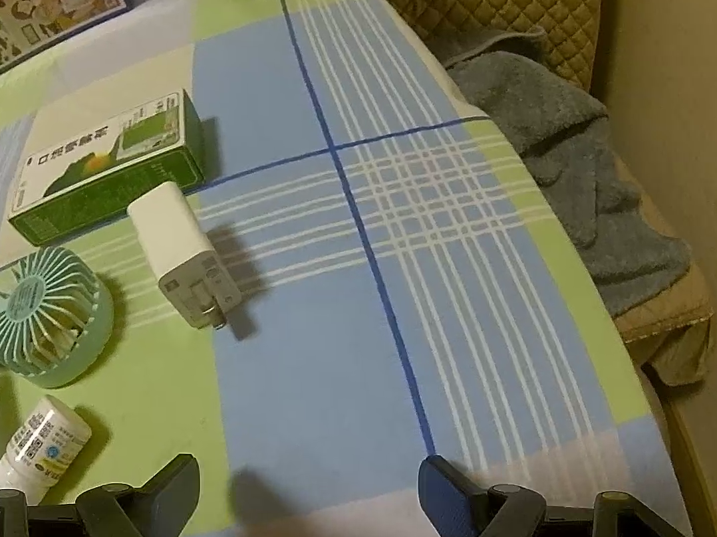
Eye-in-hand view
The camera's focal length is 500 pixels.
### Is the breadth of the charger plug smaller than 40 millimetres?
yes

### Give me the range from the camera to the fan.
about 198 millimetres

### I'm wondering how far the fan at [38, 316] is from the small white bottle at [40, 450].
about 60 millimetres

